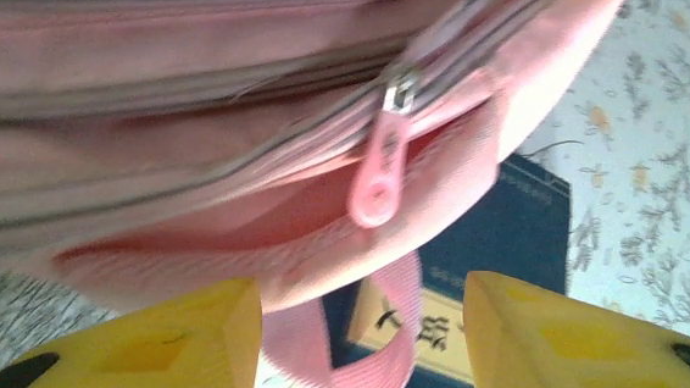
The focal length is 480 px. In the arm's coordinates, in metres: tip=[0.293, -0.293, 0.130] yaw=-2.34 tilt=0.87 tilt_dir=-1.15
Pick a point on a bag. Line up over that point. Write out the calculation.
Bag: at (205, 76)
Where the gripper would land: (305, 297)
Gap right in the picture ≈ -0.032 m
Gap up in the picture ≈ 0.061 m
Picture right, in the arm's axes = (cos(yaw), sin(yaw)) = (cos(-2.34), sin(-2.34)) = (-0.696, -0.718)
Picture up, in the arm's axes = (-sin(yaw), cos(yaw)) = (0.718, -0.696)
Move = gap right * picture right + gap up * picture up = -0.032 * (-0.696, -0.718) + 0.061 * (0.718, -0.696) = (0.066, -0.019) m
Target = tip + move = (0.293, -0.293) + (0.066, -0.019) = (0.359, -0.312) m
Distance to move = sqrt(0.066^2 + (-0.019)^2) = 0.069 m
Lined up to begin with (within 0.02 m)? 0.069 >= 0.02, so no
